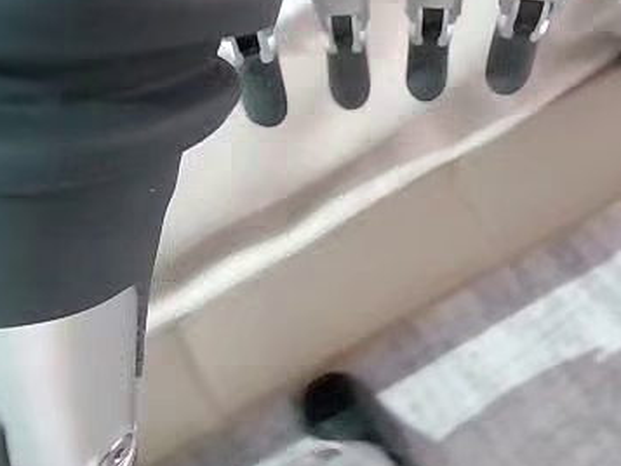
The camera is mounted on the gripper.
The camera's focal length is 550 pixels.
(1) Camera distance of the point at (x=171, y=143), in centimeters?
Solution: 6.1 centimetres
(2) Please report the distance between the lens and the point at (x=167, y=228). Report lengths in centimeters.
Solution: 35.7 centimetres
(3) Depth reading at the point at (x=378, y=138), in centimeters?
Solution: 37.1 centimetres
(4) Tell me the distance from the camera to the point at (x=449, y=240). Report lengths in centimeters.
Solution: 36.9 centimetres
